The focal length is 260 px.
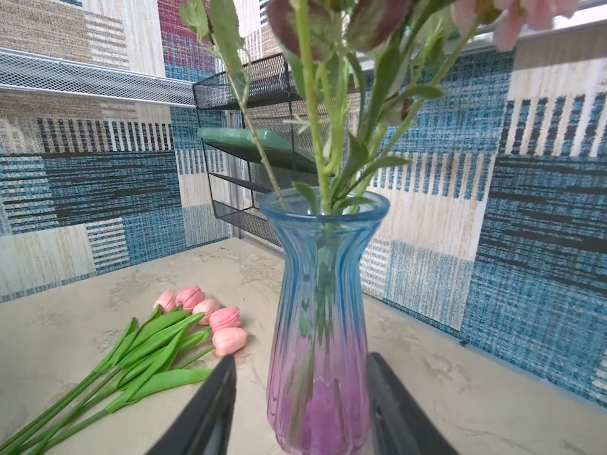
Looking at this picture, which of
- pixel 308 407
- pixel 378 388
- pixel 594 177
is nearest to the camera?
pixel 378 388

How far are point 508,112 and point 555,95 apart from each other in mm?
43

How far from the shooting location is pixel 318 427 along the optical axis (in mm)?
229

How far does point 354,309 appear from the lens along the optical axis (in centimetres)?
21.0

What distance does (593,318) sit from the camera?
303mm

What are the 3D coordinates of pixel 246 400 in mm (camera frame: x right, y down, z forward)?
(-66, 185, 295)

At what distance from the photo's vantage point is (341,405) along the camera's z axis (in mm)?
220

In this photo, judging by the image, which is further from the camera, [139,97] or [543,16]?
[139,97]

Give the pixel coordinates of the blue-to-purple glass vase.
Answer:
(320,315)

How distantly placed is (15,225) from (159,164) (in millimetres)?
292

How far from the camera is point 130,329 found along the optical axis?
0.385 m

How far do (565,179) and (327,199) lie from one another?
12.75 inches

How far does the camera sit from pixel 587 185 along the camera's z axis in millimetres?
288

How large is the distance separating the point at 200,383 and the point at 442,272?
384 millimetres

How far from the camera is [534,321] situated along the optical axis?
0.343 metres

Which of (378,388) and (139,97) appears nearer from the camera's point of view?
(378,388)

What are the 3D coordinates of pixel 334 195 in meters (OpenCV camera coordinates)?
(0.020, -0.019, 0.163)

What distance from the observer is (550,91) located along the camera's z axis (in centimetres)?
29.3
